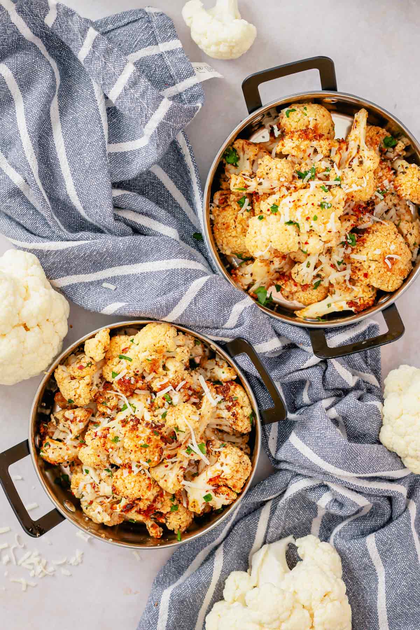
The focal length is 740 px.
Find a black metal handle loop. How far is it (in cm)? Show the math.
Pixel: (286, 72)
Edges: (243, 89), (334, 65)
Size in the image = sqrt((334 - 243)**2 + (89 - 65)**2) = 94 px
True size ~ 6.3 cm
Depth = focal length * true size / size in the image = 740 * 6.3 / 94 = 49.6 cm
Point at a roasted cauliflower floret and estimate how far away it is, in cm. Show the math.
Pixel: (341, 300)
Edges: (295, 314), (376, 289)
Size in the image = sqrt((376 - 295)**2 + (314 - 289)**2) = 85 px
True size ~ 6.0 cm
Depth = focal length * true size / size in the image = 740 * 6.0 / 85 = 52.2 cm
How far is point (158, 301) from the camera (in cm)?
50.8
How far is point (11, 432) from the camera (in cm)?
54.1
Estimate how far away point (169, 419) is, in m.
0.50
